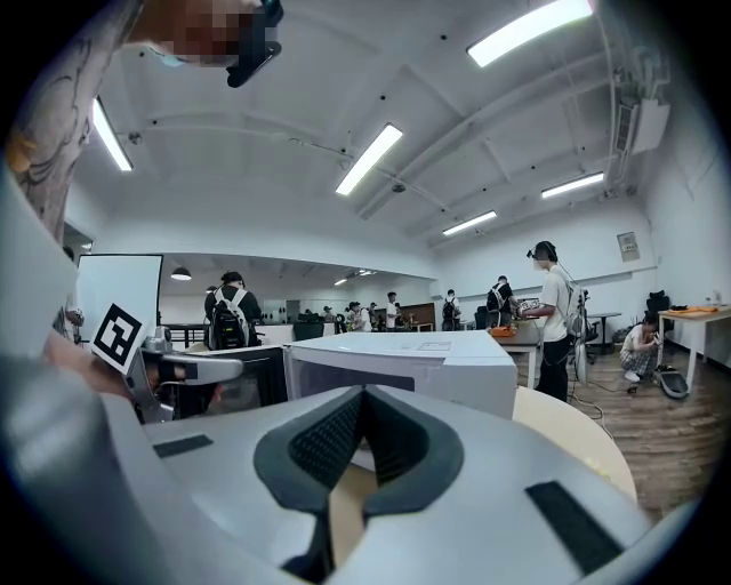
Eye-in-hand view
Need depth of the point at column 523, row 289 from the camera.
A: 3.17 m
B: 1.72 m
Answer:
A
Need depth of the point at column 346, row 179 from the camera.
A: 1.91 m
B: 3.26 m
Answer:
A
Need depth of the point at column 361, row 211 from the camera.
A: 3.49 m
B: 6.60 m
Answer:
A
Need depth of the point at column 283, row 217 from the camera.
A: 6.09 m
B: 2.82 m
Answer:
B
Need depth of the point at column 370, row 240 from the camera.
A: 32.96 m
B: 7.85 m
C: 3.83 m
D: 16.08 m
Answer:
C
